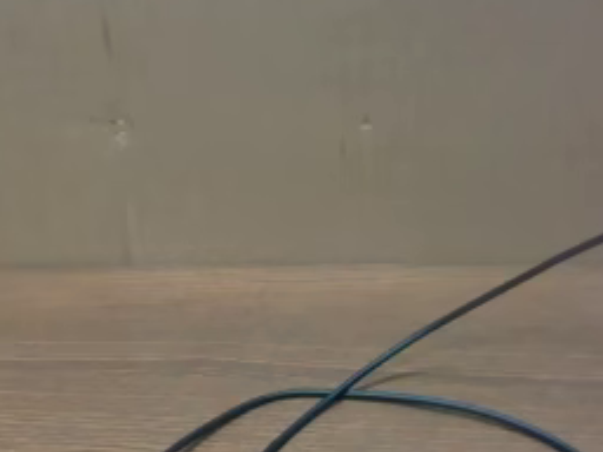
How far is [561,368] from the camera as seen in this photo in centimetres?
49.2

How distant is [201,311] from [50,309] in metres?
0.120

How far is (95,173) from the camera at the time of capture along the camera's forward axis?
2.046 ft

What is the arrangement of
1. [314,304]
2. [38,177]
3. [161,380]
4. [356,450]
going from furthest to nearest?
[38,177], [314,304], [161,380], [356,450]

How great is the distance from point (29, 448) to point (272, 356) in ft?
0.558

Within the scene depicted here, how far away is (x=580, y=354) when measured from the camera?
507 millimetres

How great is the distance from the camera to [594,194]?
0.622 meters

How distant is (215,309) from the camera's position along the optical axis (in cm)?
56.9

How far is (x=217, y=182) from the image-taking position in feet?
2.051

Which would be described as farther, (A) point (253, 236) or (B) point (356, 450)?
(A) point (253, 236)

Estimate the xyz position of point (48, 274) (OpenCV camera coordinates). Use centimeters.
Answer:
(-21.9, 4.1, 63.5)

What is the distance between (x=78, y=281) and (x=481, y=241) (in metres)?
0.325

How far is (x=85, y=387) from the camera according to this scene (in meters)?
0.466

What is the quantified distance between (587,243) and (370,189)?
0.543 ft

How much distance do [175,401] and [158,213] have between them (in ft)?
0.723

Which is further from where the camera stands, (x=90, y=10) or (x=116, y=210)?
(x=116, y=210)

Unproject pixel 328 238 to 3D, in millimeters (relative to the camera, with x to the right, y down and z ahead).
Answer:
(19, 12, 638)

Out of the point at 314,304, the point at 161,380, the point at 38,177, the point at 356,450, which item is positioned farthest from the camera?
the point at 38,177

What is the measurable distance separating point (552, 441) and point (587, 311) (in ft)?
0.534

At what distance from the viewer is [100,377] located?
0.478 meters

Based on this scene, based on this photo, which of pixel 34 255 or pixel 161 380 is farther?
pixel 34 255

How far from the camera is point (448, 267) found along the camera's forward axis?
0.632 m

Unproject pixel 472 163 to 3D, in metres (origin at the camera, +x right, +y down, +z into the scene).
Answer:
(0.124, -0.045, 0.616)
